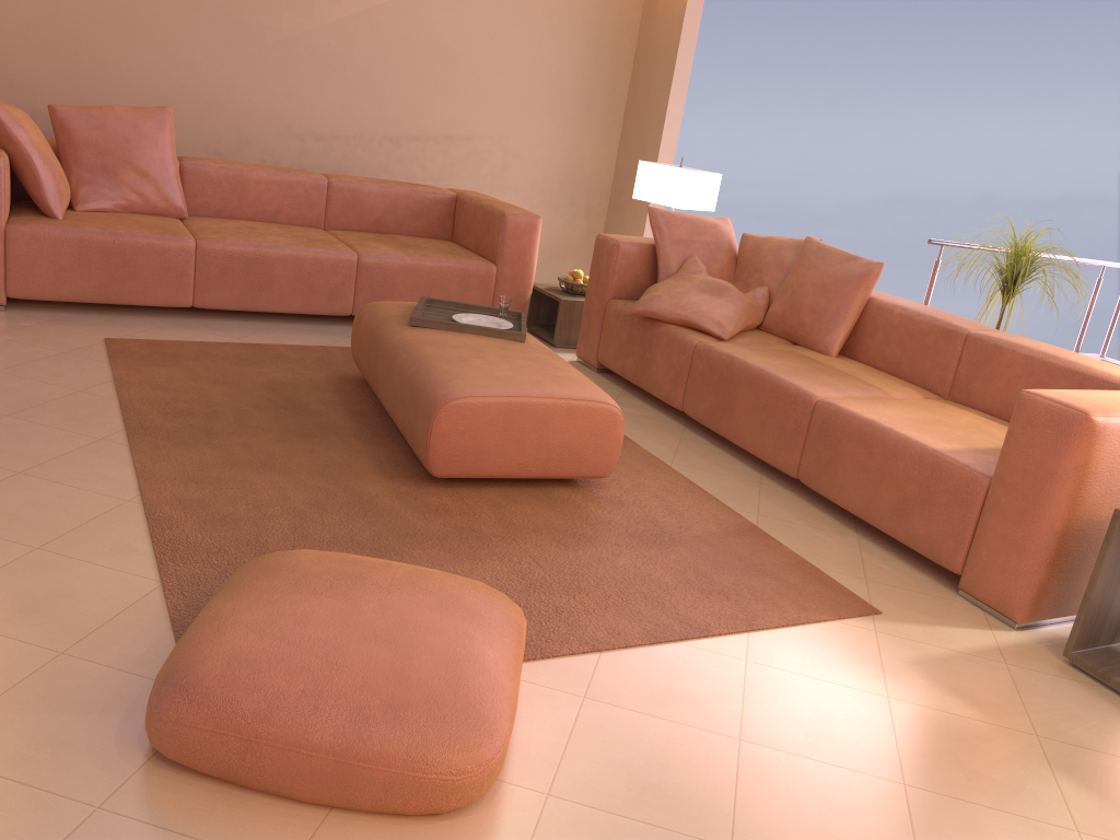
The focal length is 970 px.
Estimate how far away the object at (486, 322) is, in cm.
378.8
